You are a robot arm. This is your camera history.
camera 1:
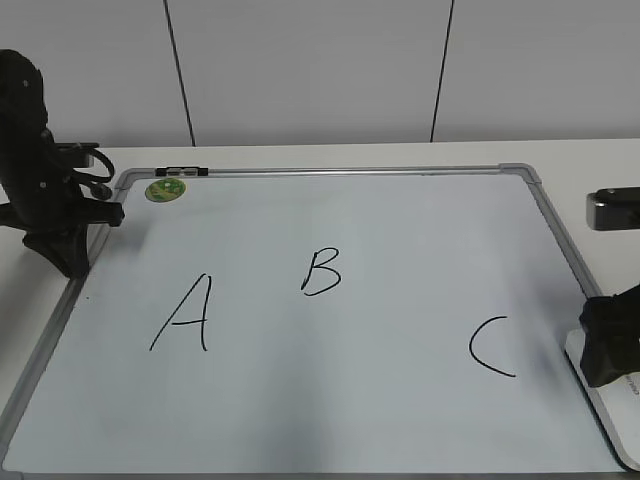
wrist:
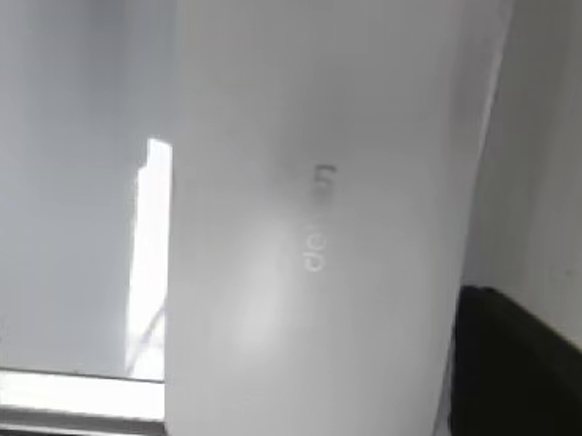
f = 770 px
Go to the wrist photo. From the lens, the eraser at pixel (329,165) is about 16.7 centimetres away.
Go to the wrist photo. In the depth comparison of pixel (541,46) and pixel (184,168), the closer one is pixel (184,168).
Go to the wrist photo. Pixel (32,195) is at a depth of 19.3 centimetres.
